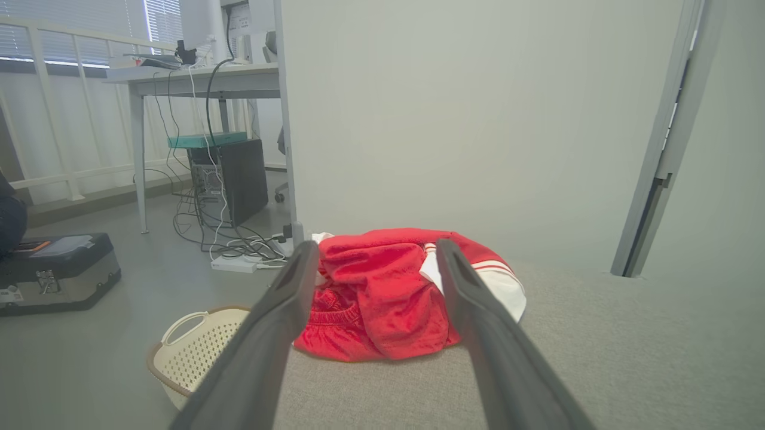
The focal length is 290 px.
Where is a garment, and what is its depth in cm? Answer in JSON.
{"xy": [378, 318], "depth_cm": 28.3}
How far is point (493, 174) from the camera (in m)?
0.77
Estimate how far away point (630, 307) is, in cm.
36.8
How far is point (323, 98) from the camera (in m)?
0.88
